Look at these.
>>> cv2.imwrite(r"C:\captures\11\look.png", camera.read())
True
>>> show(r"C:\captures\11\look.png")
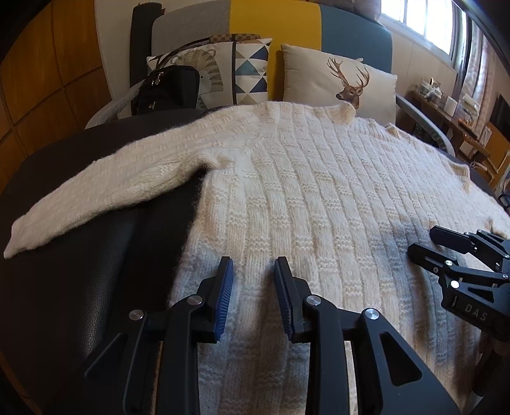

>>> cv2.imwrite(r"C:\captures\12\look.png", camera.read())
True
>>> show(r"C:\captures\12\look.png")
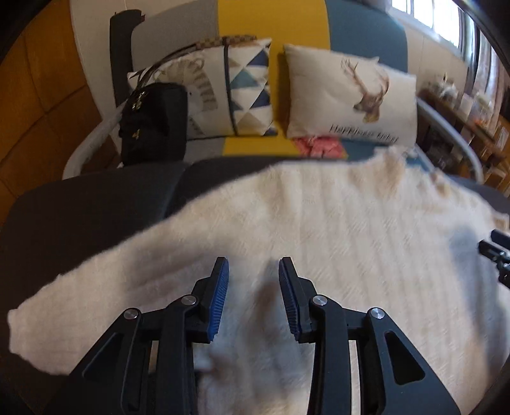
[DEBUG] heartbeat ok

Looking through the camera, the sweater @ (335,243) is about 13.5 cm away.
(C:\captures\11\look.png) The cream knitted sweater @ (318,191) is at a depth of 16.4 cm.
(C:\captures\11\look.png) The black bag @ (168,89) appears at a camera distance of 50.7 cm.
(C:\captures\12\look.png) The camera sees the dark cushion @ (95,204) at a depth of 20.3 cm.
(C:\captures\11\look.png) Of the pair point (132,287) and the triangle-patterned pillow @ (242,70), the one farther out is the triangle-patterned pillow @ (242,70).
